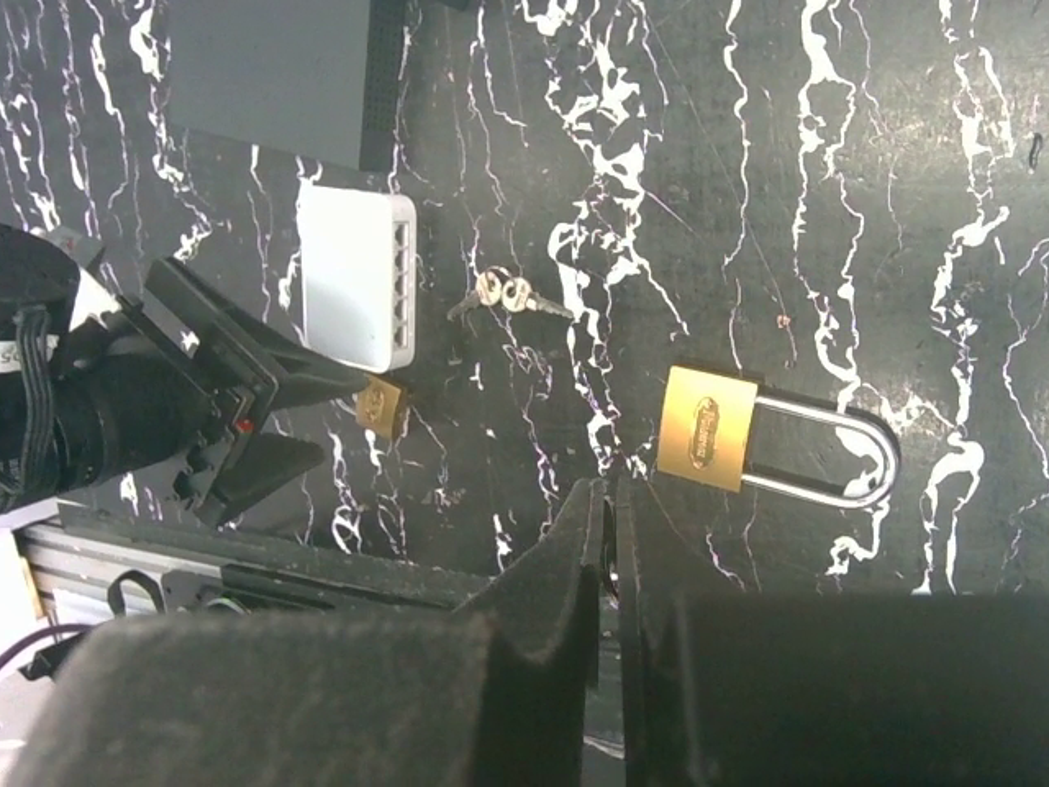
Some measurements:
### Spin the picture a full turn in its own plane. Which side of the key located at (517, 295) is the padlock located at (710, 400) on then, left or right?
right

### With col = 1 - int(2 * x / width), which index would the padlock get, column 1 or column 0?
column 0

